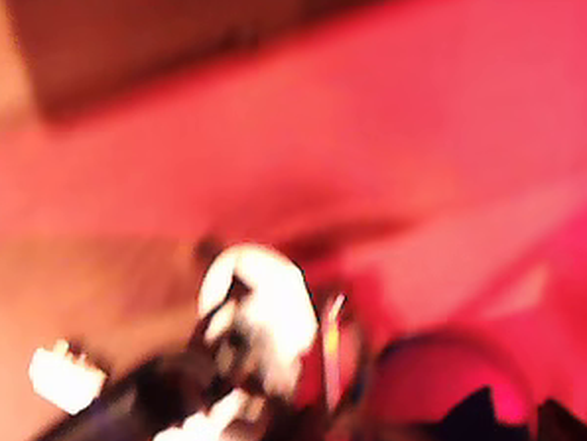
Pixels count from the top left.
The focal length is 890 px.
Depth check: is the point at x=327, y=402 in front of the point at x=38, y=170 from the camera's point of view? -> yep
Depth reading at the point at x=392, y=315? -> 16.2 cm
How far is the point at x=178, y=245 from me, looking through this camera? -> 17.0 cm
